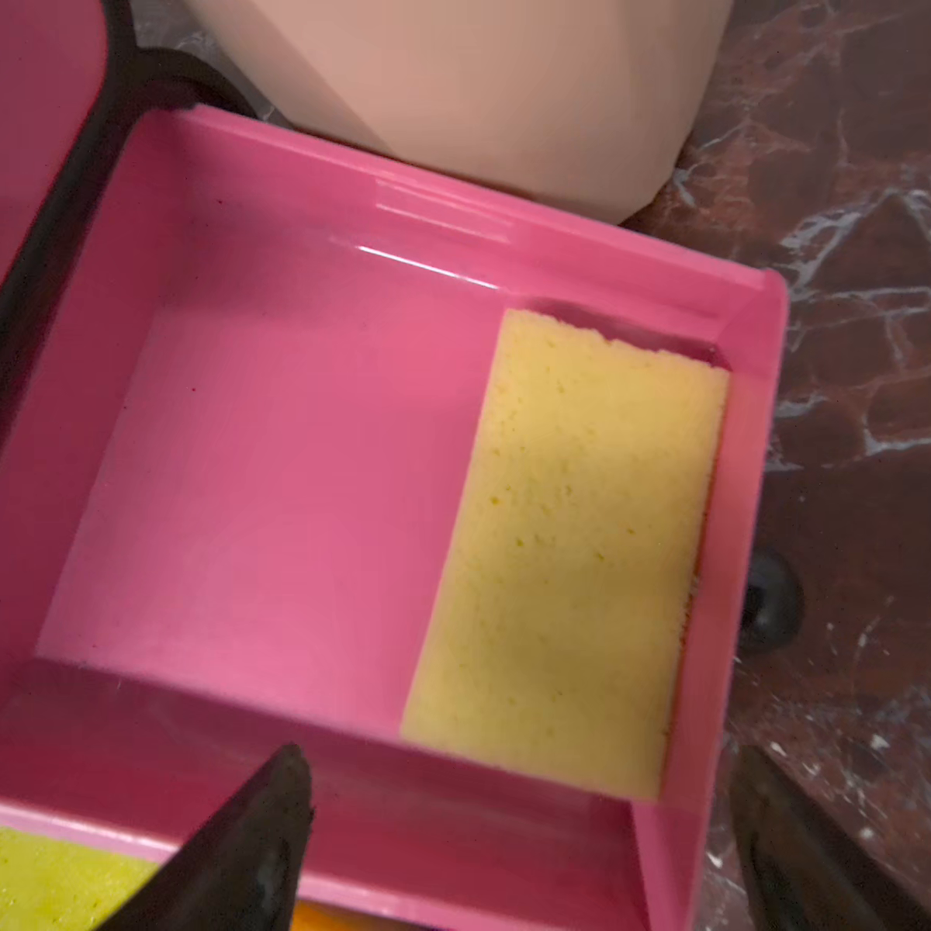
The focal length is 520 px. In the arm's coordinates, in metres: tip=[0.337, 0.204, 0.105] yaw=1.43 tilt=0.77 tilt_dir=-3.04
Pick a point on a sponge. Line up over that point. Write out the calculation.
Sponge: at (543, 683)
Where the gripper would land: (558, 725)
Gap right in the picture ≈ -0.003 m
Gap up in the picture ≈ 0.010 m
Picture right, in the arm's axes = (cos(yaw), sin(yaw)) = (cos(1.43), sin(1.43)) = (0.140, 0.990)
Picture up, in the arm's axes = (-sin(yaw), cos(yaw)) = (-0.990, 0.140)
Move = gap right × picture right + gap up × picture up = -0.003 × (0.140, 0.990) + 0.010 × (-0.990, 0.140) = (-0.010, -0.002) m
Goal = tip + move = (0.337, 0.204) + (-0.010, -0.002) = (0.327, 0.202) m
Distance to move = √((-0.010)² + (-0.002)²) = 0.010 m
Lined up to begin with (within 0.02 m)? 0.010 < 0.02, so yes
